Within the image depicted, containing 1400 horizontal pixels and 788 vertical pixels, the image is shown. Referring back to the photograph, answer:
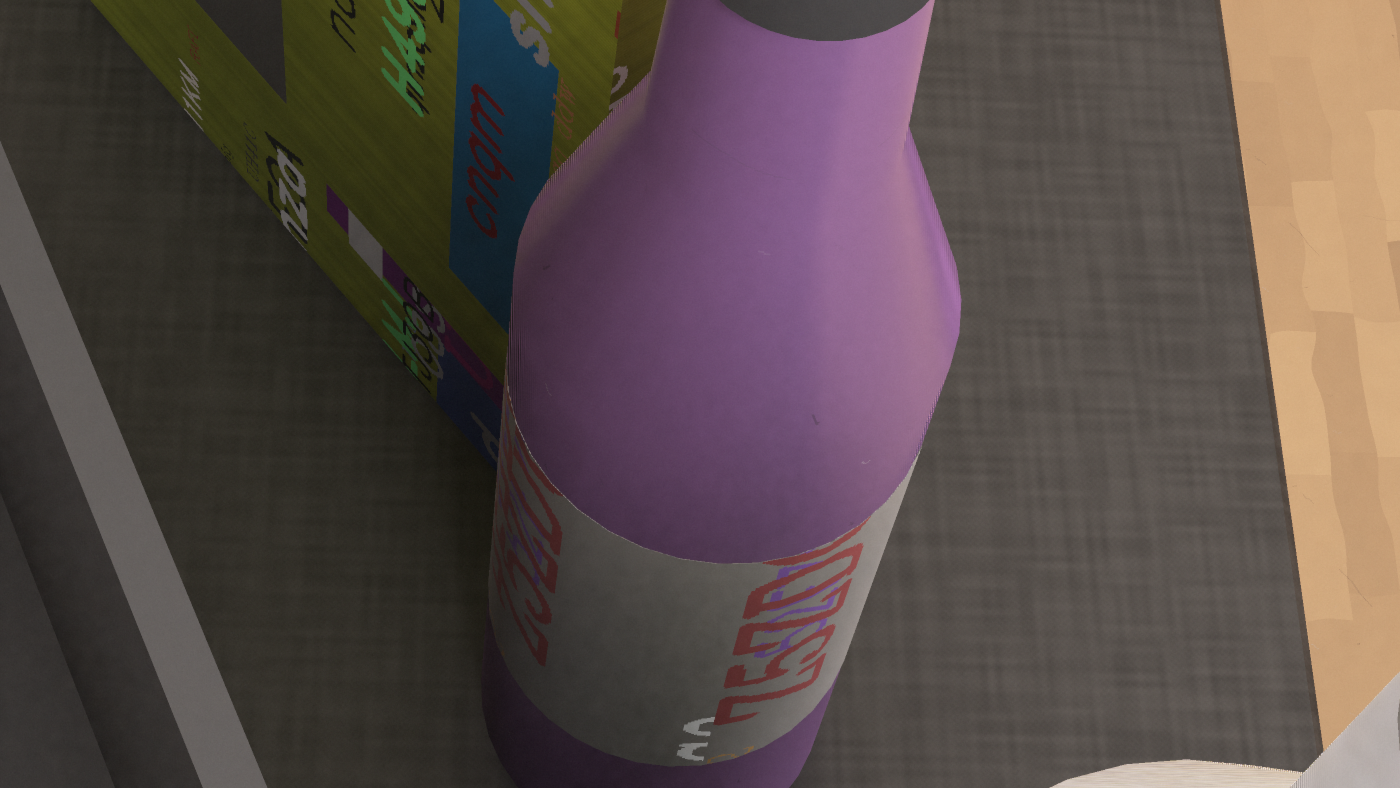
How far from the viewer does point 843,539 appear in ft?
1.260

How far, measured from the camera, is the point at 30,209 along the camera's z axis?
0.527 m

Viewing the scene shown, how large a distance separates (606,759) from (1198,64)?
8.36 inches

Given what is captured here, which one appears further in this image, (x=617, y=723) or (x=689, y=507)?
(x=617, y=723)

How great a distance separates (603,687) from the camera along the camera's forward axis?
423 millimetres

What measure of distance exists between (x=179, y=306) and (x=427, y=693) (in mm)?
90

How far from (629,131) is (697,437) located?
40mm

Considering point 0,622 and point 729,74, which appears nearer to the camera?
point 729,74

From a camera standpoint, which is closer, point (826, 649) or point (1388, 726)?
point (1388, 726)

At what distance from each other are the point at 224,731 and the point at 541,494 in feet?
0.308

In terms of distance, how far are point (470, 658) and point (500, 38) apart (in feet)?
0.439

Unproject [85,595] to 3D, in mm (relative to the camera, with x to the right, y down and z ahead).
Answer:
(-82, 27, 372)

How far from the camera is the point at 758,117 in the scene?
0.313 metres

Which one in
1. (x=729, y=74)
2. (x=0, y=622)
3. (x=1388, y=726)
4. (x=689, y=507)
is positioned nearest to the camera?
(x=1388, y=726)

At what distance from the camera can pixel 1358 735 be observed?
0.664ft

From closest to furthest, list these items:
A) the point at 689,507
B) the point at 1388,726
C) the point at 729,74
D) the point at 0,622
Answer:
the point at 1388,726
the point at 729,74
the point at 689,507
the point at 0,622

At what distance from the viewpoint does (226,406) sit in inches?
20.14

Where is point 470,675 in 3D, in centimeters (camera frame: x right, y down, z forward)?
(-4.0, 4.9, 49.1)

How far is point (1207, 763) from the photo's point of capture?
0.284m

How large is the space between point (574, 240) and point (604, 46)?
0.036m

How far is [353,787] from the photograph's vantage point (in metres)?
0.479

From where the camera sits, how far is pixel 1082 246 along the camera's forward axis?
0.547 metres

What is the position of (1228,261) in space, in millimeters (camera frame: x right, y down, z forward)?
(104, -26, 549)
